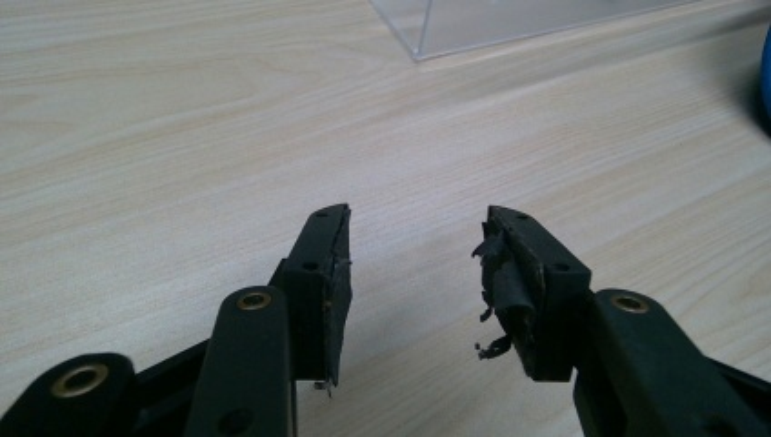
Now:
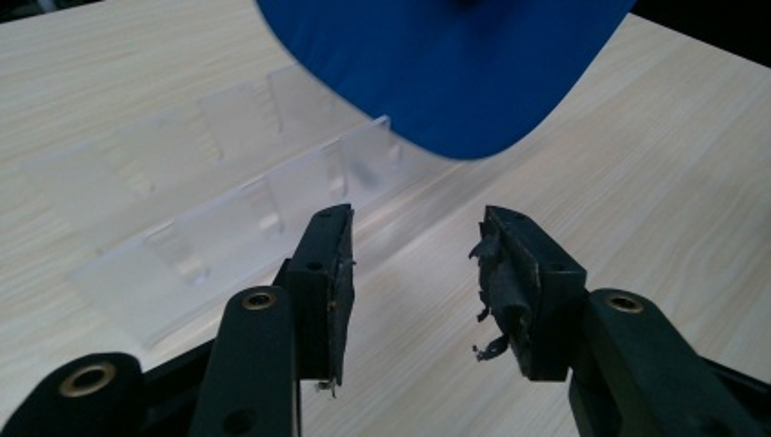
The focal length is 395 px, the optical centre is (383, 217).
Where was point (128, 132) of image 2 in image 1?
out of view
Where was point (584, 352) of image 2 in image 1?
on the gripper
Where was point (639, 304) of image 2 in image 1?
on the gripper
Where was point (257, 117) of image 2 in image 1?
out of view
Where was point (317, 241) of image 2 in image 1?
on the gripper
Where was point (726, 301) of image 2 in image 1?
out of view
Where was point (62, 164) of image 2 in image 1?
out of view
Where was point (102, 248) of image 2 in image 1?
out of view
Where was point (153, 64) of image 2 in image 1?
out of view
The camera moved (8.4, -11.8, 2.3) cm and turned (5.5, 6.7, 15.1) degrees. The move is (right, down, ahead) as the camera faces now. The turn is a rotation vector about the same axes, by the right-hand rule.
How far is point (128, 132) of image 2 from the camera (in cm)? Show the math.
Same point in image 1: out of view, so can't triangulate
Depth ~ 17.6 cm
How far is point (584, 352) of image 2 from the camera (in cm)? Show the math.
Same point in image 1: it moves with the camera, so can't triangulate
Depth ~ 7.4 cm
